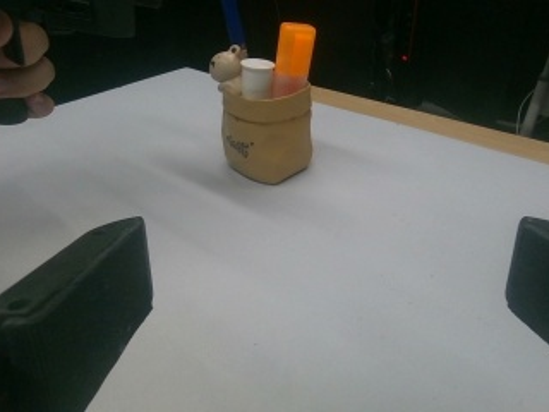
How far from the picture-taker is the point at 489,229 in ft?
0.87

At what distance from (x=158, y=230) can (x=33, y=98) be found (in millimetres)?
124

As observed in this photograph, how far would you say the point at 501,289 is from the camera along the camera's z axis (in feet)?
0.72

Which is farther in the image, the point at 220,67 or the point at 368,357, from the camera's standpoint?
the point at 220,67

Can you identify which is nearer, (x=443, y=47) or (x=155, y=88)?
(x=155, y=88)

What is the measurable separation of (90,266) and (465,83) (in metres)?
1.94

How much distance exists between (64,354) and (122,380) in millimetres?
147

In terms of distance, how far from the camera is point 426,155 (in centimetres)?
36.1

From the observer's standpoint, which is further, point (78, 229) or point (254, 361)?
point (78, 229)

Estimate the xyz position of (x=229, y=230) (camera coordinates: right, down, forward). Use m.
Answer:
(-0.034, 0.018, 0.280)

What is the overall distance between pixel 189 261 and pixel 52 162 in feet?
0.74

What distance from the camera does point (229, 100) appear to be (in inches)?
12.03

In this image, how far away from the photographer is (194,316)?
21.7cm

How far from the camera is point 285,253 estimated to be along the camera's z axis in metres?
0.26

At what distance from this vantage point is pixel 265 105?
0.29m

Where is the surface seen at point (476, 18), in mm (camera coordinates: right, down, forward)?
(857, -799, 1540)

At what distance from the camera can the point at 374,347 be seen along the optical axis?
7.62 inches
